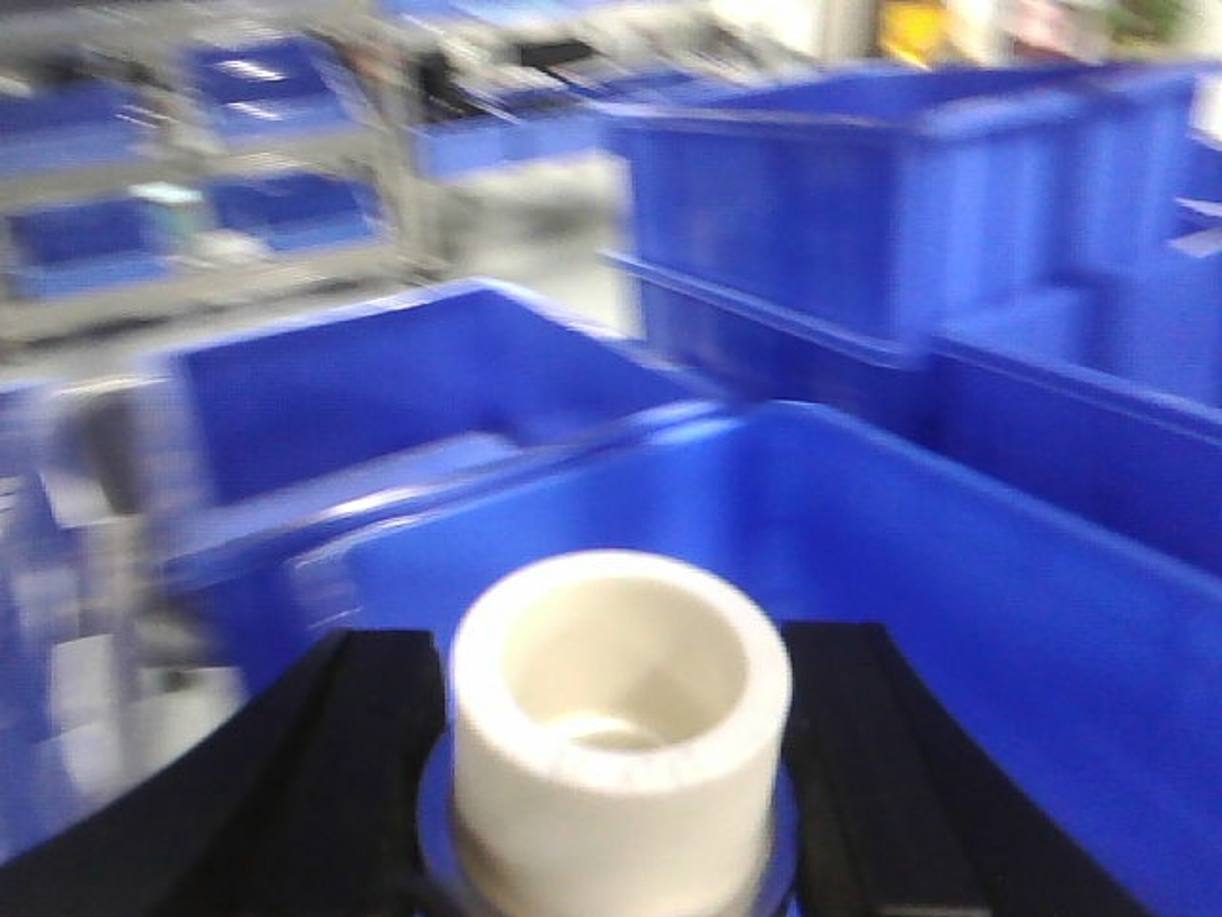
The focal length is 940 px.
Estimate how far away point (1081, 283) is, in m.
0.77
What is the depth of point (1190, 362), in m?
0.85
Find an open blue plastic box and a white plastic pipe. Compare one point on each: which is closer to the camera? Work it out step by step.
Open blue plastic box: at (993, 575), depth ≈ 49.3 cm
White plastic pipe: at (621, 709), depth ≈ 11.4 cm
Compare the depths: 11.4 < 49.3
Closer: white plastic pipe
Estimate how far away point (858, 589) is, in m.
0.60
